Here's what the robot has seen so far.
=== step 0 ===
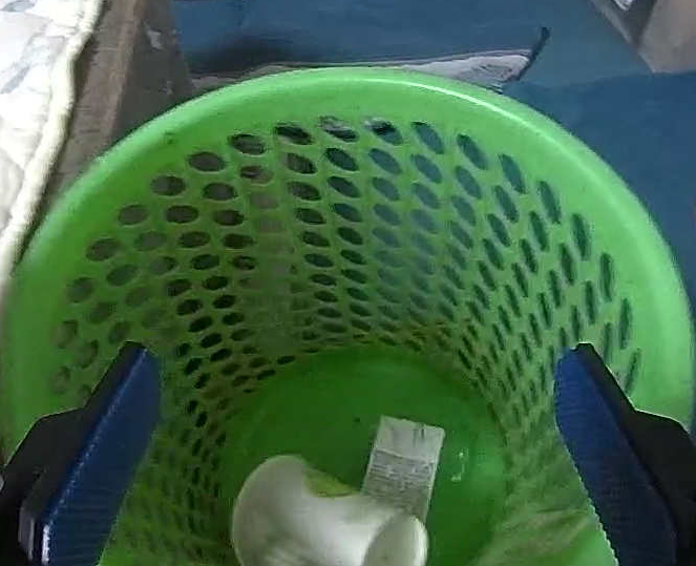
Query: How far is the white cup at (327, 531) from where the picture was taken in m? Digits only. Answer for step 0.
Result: 0.297
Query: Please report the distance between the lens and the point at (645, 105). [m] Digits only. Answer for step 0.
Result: 0.712
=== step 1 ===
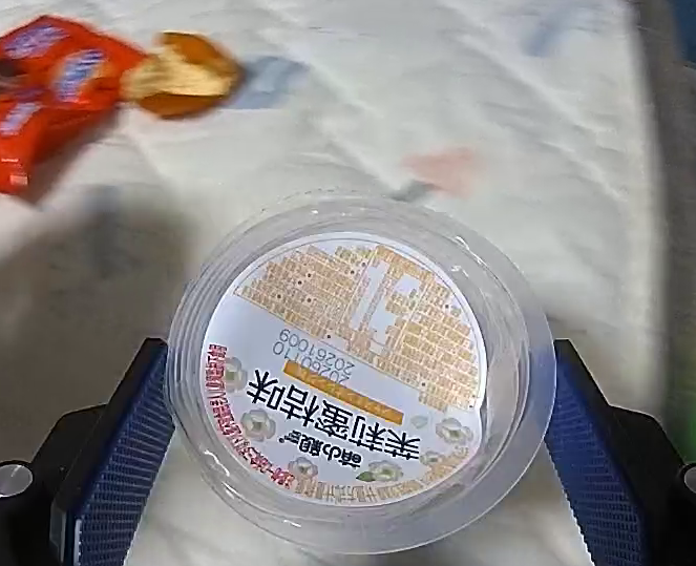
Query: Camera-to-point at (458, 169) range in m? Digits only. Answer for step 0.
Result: 0.317
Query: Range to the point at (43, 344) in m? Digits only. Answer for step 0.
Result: 0.243
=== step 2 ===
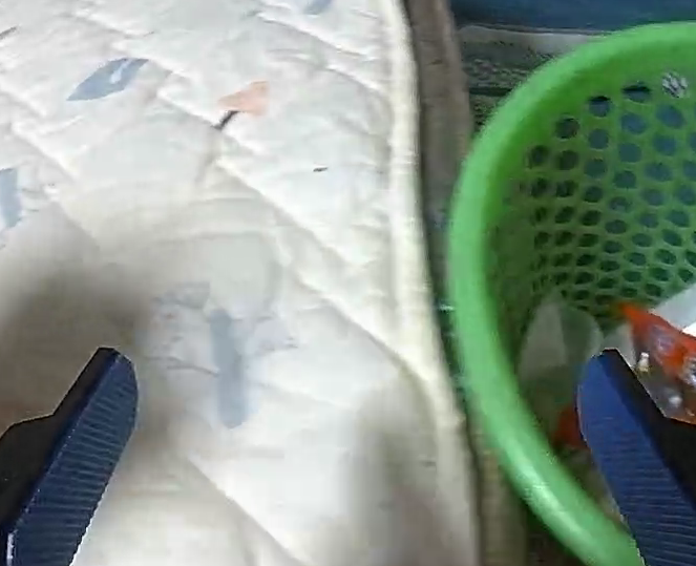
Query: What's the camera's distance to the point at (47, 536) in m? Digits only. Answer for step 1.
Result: 0.075
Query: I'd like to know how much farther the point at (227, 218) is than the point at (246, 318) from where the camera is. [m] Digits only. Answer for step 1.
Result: 0.109
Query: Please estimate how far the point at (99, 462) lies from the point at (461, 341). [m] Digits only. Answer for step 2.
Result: 0.130
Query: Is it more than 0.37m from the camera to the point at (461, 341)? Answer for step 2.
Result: No
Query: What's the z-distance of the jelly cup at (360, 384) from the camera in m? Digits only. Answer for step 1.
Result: 0.116
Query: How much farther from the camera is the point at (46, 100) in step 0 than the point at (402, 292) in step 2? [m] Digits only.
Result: 0.129
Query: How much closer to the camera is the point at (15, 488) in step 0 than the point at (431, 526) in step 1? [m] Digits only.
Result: 0.029
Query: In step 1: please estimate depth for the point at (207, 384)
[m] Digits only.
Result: 0.116
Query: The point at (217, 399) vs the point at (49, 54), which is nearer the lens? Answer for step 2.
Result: point at (217, 399)
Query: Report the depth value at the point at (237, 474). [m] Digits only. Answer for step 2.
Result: 0.193
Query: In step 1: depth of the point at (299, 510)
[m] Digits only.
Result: 0.109
